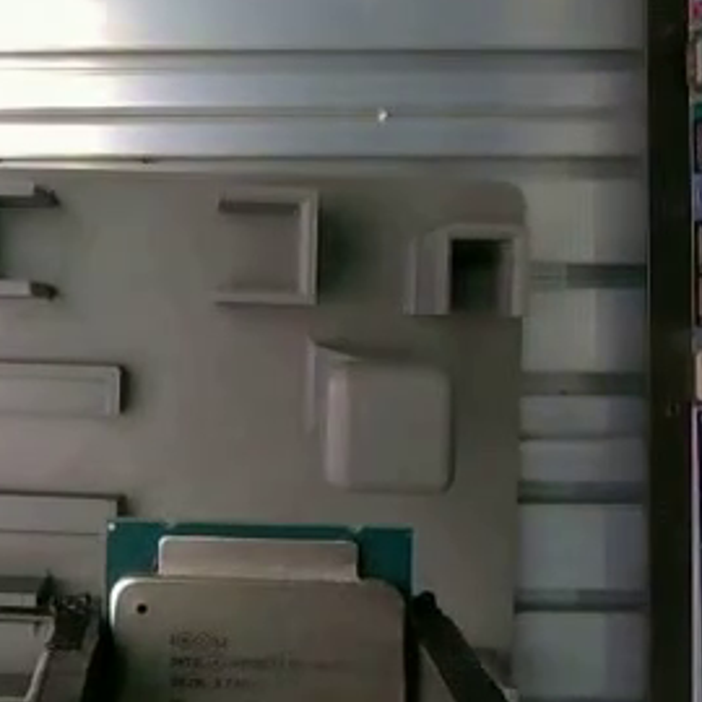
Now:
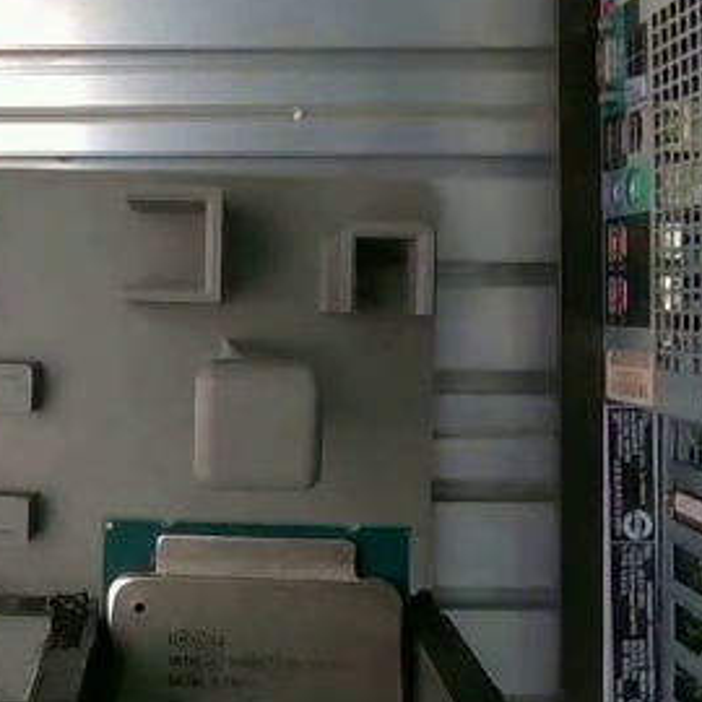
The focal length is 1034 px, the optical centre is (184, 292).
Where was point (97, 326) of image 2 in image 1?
[182, 328]
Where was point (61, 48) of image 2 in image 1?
[140, 49]
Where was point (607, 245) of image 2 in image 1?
[697, 247]
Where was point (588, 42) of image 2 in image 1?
[679, 44]
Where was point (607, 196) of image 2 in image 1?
[697, 197]
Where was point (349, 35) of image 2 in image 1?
[433, 36]
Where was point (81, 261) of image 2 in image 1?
[166, 263]
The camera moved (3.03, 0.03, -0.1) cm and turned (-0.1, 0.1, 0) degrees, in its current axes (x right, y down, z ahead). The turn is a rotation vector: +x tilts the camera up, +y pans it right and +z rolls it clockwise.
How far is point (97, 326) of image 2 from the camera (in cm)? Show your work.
Same point in image 1: (182, 328)
Lens distortion: small
With the camera's turn undone = (182, 328) rotated by (0.1, -0.1, 0) degrees = (180, 326)
Parallax in x = 180 - 97 = 83 px
Pixels from centre = 180 - 184 = -4 px
Depth = (focal length × move right - pixels from centre × move ahead) / parallax = (1034 × 3.03 - (-4) × (-0.1)) / 83 = (3133.02 - 0.4) / 83 = 3132.62 / 83 = 37.7 cm
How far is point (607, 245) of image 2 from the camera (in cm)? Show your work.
Same point in image 1: (697, 247)
Lens distortion: small
With the camera's turn undone = (697, 247) rotated by (0.1, -0.1, 0) degrees = (695, 245)
Parallax in x = 695 - 607 = 88 px
Pixels from centre = 695 - 184 = 511 px
Depth = (focal length × move right - pixels from centre × move ahead) / parallax = (1034 × 3.03 - 511 × (-0.1)) / 88 = (3133.02 - (-51.1)) / 88 = 3184.12 / 88 = 36.2 cm
